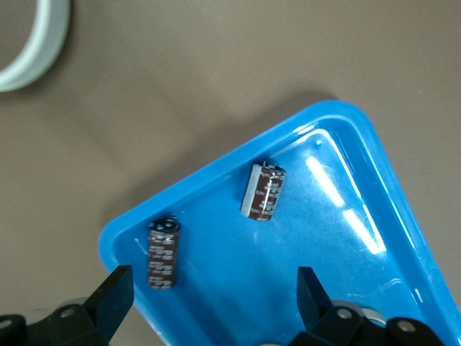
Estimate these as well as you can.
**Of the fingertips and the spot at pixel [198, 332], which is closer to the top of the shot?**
The fingertips.

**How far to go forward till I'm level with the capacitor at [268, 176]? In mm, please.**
70 mm.

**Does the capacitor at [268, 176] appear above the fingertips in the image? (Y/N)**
Y.

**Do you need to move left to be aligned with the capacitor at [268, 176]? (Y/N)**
N.

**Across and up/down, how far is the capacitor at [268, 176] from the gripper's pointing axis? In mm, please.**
Right: 39 mm, up: 56 mm.

